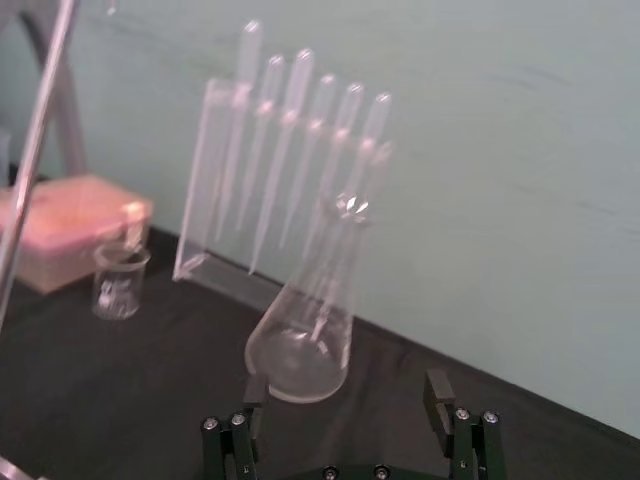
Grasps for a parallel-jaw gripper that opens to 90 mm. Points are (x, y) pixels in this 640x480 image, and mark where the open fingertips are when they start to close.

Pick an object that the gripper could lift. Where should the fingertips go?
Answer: [[77, 283], [159, 286]]

